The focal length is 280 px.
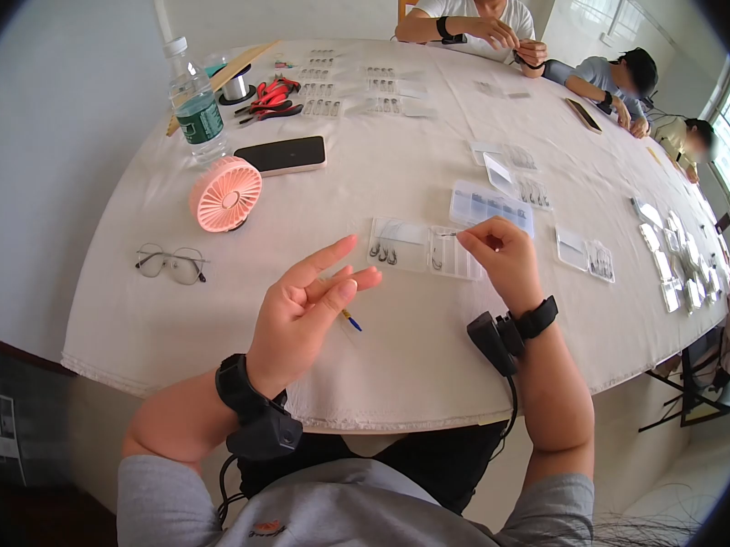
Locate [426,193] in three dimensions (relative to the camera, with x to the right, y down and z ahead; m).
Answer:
(0.088, -0.114, 0.382)

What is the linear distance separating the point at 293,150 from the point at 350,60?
391mm

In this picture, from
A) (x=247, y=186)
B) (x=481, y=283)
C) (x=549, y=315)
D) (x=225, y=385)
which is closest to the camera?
(x=225, y=385)

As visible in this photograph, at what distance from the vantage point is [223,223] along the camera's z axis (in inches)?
11.57

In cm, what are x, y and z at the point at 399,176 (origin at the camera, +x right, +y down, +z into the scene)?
(5.1, -14.3, 39.2)

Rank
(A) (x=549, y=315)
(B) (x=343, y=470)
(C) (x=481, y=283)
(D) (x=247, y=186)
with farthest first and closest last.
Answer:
(B) (x=343, y=470) → (C) (x=481, y=283) → (D) (x=247, y=186) → (A) (x=549, y=315)

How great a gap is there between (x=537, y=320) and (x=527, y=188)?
27.4 centimetres

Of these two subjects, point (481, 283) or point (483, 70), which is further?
point (483, 70)

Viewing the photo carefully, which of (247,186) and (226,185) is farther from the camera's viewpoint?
(247,186)

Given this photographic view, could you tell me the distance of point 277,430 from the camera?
0.170m

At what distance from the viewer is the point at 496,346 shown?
255 millimetres

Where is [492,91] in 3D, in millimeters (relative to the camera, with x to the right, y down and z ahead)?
(329, -460, 546)

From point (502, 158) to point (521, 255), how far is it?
27.8 cm

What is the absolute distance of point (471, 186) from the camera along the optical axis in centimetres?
39.3

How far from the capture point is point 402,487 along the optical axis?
345mm

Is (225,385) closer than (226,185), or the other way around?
(225,385)

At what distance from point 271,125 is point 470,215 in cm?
37.0

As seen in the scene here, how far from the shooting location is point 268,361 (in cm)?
19.1

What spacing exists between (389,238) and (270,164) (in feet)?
0.689

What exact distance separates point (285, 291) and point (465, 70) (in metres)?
0.786

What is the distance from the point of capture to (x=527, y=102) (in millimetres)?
545

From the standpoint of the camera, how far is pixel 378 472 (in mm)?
366

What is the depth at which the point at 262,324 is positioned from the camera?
20.0cm
